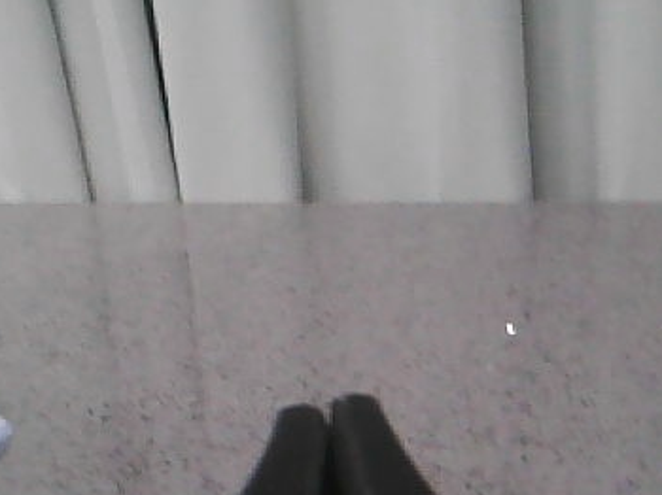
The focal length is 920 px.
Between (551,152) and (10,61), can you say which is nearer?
(551,152)

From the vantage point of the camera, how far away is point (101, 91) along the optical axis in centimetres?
69.7

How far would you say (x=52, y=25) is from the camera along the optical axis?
693mm

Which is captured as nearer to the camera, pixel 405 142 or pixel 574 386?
pixel 574 386

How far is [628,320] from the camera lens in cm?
46.3

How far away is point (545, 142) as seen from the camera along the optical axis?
645mm

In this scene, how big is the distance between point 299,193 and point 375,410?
588mm

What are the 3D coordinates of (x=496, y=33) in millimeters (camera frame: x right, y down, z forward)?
(111, -143, 615)

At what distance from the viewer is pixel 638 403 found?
0.39m

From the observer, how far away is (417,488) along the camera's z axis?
9.1 centimetres

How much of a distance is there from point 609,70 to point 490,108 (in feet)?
0.27

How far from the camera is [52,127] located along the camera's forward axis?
2.327 feet

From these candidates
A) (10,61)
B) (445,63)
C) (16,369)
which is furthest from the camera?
(10,61)

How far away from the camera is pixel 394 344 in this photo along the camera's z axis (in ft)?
1.50

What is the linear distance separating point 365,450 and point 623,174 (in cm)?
57.3

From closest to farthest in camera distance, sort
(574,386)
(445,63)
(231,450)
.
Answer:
(231,450)
(574,386)
(445,63)

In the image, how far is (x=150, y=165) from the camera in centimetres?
70.0

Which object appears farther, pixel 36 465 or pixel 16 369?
pixel 16 369

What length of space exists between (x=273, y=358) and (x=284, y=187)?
0.838ft

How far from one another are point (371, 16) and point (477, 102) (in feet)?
0.32

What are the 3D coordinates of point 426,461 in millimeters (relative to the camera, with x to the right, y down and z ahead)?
(37, 82, 360)

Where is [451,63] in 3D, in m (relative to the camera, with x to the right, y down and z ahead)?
(0.082, -0.125, 0.624)

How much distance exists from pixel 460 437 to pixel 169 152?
0.40 m
